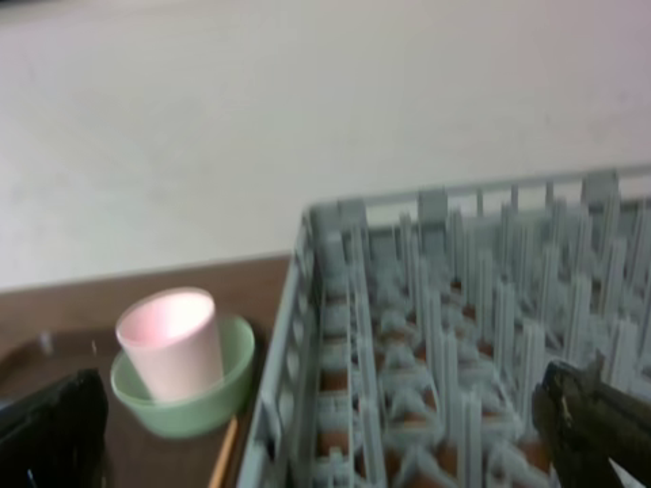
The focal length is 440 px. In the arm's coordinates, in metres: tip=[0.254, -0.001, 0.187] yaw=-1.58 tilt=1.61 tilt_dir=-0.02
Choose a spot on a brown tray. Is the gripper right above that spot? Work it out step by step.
Brown tray: pixel (149, 461)
Going straight down, the gripper lands: below the image
Gap right in the image ~ -0.160 m
Gap up in the image ~ 0.168 m
Image right, in the arm's axes = (cos(yaw), sin(yaw)) = (cos(-1.58), sin(-1.58)) = (-0.009, -1.000)
Image up, in the arm's axes = (-sin(yaw), cos(yaw)) = (1.000, -0.009)
Move = gap right * image right + gap up * image up = -0.160 * (-0.009, -1.000) + 0.168 * (1.000, -0.009) = (0.169, 0.158) m
Goal = tip + move = (0.254, -0.001) + (0.169, 0.158) = (0.423, 0.157) m
Length of the move = sqrt(0.169**2 + 0.158**2) = 0.231 m
Lined up (within 0.02 m)? 0.231 >= 0.02, so no
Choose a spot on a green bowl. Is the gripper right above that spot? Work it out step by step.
Green bowl: pixel (189, 418)
Going straight down, the gripper lands: below the image
Gap right in the image ~ -0.123 m
Gap up in the image ~ 0.176 m
Image right, in the arm's axes = (cos(yaw), sin(yaw)) = (cos(-1.58), sin(-1.58)) = (-0.009, -1.000)
Image up, in the arm's axes = (-sin(yaw), cos(yaw)) = (1.000, -0.009)
Move = gap right * image right + gap up * image up = -0.123 * (-0.009, -1.000) + 0.176 * (1.000, -0.009) = (0.177, 0.121) m
Goal = tip + move = (0.254, -0.001) + (0.177, 0.121) = (0.431, 0.120) m
Length of the move = sqrt(0.177**2 + 0.121**2) = 0.214 m
Lined up (within 0.02 m)? 0.214 >= 0.02, so no
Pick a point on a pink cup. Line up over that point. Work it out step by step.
Pink cup: pixel (168, 366)
Going straight down, the gripper lands: below the image
Gap right in the image ~ -0.129 m
Gap up in the image ~ 0.187 m
Image right, in the arm's axes = (cos(yaw), sin(yaw)) = (cos(-1.58), sin(-1.58)) = (-0.009, -1.000)
Image up, in the arm's axes = (-sin(yaw), cos(yaw)) = (1.000, -0.009)
Move = gap right * image right + gap up * image up = -0.129 * (-0.009, -1.000) + 0.187 * (1.000, -0.009) = (0.188, 0.127) m
Goal = tip + move = (0.254, -0.001) + (0.188, 0.127) = (0.442, 0.126) m
Length of the move = sqrt(0.188**2 + 0.127**2) = 0.227 m
Lined up before the move (within 0.02 m)? 0.227 >= 0.02, so no
